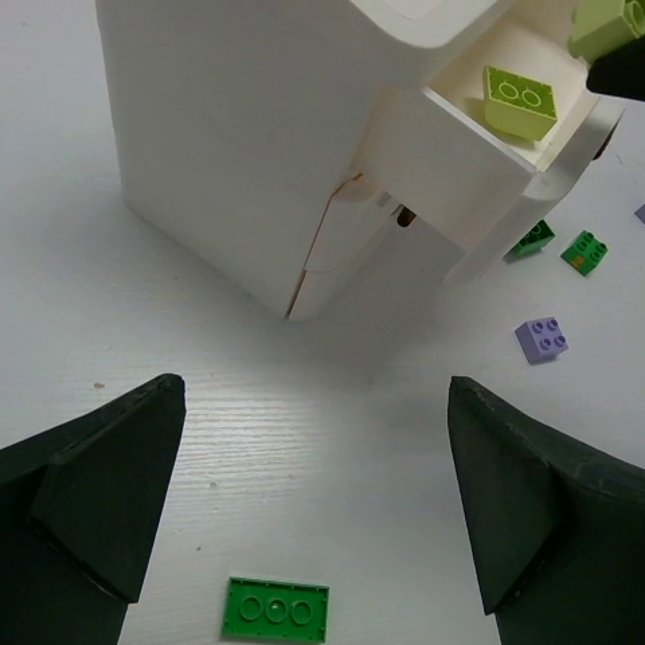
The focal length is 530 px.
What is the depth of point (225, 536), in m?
0.344
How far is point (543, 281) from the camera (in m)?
0.513
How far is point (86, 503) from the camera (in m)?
0.092
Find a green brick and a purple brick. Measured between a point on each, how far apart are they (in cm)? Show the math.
Green brick: pixel (264, 610), depth ≈ 32.5 cm
Purple brick: pixel (540, 336), depth ≈ 45.8 cm
Offset in the image plane ≈ 28.0 cm
Depth offset = 45.8 − 32.5 = 13.3 cm
Total distance = √(offset in the image plane² + depth offset²) = √(28.0² + 13.3²) = 31.0 cm
